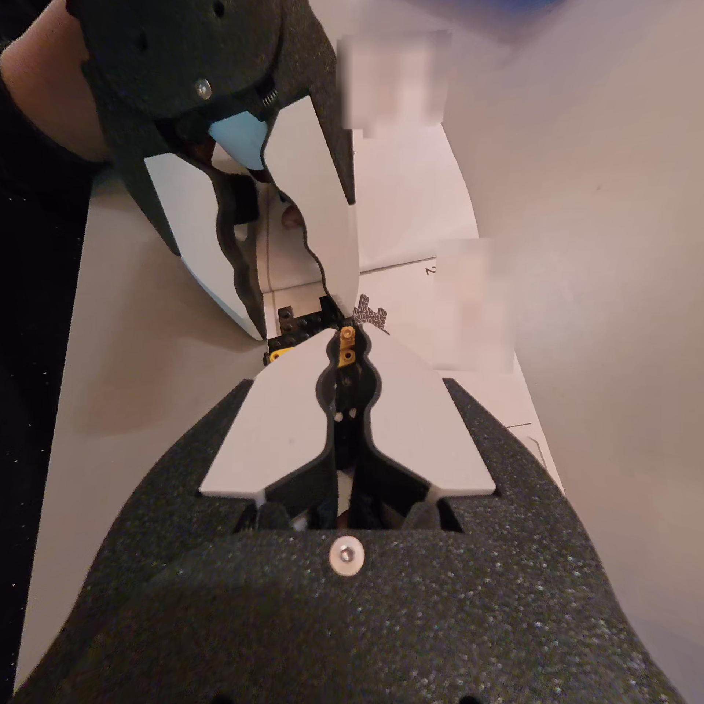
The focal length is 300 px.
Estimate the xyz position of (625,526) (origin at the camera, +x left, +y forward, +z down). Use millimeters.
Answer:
(-113, 122, 72)

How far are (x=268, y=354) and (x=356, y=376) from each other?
4.8 cm

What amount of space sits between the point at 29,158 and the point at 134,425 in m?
0.197

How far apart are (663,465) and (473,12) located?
32.2 centimetres

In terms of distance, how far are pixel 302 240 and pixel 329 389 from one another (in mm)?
117

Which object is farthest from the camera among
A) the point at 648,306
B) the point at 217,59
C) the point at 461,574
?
the point at 648,306

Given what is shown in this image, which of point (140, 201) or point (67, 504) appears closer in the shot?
point (140, 201)

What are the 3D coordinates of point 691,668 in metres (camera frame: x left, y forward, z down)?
(-0.124, 0.108, 0.115)

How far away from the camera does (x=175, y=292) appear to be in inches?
7.54

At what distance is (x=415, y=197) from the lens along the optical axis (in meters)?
0.183

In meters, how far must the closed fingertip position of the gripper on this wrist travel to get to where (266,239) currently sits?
0.092

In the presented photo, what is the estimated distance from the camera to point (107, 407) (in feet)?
0.574

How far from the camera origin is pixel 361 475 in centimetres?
13.9

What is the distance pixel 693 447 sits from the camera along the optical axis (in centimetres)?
12.6

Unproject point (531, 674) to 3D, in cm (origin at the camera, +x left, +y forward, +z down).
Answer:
(-2.3, 3.8, 4.2)

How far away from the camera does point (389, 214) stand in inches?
7.17

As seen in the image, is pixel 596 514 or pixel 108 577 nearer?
pixel 108 577

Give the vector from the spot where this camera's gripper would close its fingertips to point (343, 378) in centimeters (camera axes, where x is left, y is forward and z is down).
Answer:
(0.3, 0.9, 2.3)

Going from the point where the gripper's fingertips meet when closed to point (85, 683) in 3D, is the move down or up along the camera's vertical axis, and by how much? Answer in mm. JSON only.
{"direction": "down", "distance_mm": 52}

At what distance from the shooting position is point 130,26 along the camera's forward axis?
0.335 ft

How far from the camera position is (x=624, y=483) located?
0.416ft

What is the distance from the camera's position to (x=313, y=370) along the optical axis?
99mm

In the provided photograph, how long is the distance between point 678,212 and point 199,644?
252 mm

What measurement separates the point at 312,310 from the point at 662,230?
19.0 cm

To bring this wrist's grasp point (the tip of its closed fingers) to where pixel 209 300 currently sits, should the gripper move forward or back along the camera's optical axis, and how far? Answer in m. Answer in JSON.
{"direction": "forward", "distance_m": 0.042}

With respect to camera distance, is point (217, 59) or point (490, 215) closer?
point (217, 59)

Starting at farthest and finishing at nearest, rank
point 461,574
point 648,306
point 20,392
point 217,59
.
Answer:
point 20,392 → point 648,306 → point 217,59 → point 461,574
